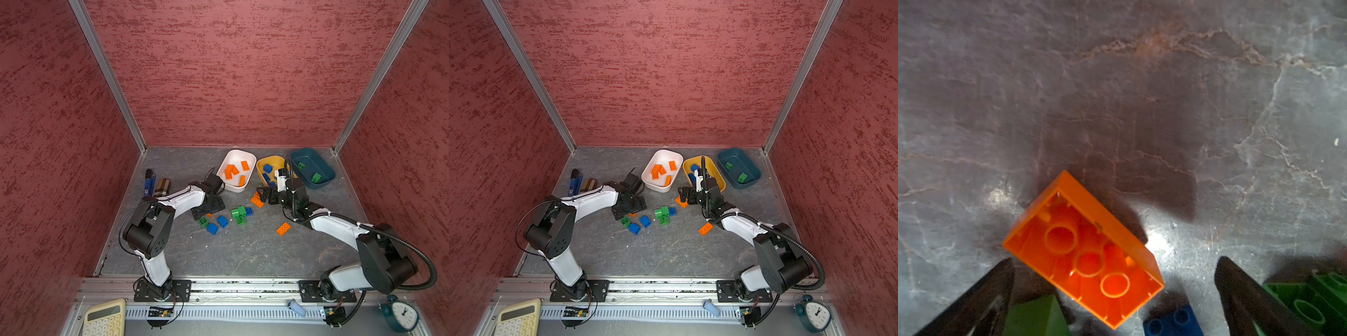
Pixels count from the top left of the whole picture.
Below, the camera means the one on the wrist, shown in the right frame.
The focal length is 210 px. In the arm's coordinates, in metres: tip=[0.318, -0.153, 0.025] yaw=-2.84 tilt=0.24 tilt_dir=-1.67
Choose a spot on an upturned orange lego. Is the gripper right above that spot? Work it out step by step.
Upturned orange lego: at (1083, 249)
Going straight down, the gripper lands at: (1112, 271)
Error right in the image ~ -0.012 m
Error up in the image ~ 0.014 m
Image right, in the arm's axes = (cos(yaw), sin(yaw)) = (cos(-2.84), sin(-2.84)) = (-0.955, -0.297)
Image up, in the arm's axes = (-sin(yaw), cos(yaw)) = (0.297, -0.955)
Move = error right * image right + error up * image up = -0.012 * (-0.955, -0.297) + 0.014 * (0.297, -0.955) = (0.016, -0.010) m
New position = tip + move = (0.318, -0.153) + (0.016, -0.010) = (0.334, -0.163) m
Distance to move = sqrt(0.016**2 + (-0.010)**2) = 0.019 m
Lined up (within 0.02 m)? 0.019 < 0.02, so yes
